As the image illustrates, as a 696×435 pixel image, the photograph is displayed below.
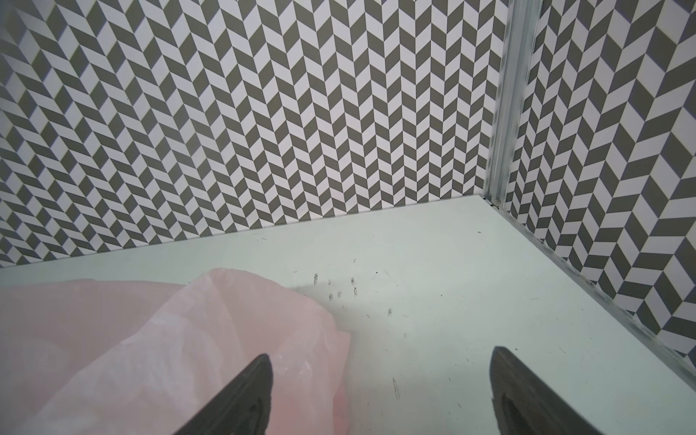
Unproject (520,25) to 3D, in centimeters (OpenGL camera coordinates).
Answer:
(22.4, 26.2, -34.6)

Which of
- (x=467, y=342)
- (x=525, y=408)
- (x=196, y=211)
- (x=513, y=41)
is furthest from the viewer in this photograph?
(x=196, y=211)

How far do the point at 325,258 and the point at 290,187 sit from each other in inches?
6.52

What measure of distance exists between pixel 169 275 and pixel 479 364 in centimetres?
40.9

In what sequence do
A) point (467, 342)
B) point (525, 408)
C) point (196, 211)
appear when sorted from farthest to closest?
point (196, 211) > point (467, 342) > point (525, 408)

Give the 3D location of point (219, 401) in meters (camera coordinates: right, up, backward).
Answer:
(-0.041, -0.048, -0.069)

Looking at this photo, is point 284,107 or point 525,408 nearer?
point 525,408

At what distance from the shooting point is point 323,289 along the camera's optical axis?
303 mm

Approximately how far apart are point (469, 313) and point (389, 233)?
16.6 centimetres

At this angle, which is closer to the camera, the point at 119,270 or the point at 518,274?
the point at 518,274

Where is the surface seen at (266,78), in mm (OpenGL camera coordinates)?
(-144, 202, -368)

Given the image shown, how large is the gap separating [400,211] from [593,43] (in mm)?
300

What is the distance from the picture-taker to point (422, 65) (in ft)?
1.258

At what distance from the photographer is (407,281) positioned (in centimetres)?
29.9

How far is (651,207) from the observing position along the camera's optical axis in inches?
9.45

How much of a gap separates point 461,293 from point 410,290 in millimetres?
56

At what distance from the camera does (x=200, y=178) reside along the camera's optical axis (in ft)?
1.394

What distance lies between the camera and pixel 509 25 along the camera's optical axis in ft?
1.167

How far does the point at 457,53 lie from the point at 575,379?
410mm

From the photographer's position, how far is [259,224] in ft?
1.550

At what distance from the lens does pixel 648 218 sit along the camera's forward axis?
244 millimetres

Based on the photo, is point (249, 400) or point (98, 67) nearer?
point (249, 400)

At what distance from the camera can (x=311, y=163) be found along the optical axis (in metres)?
0.434
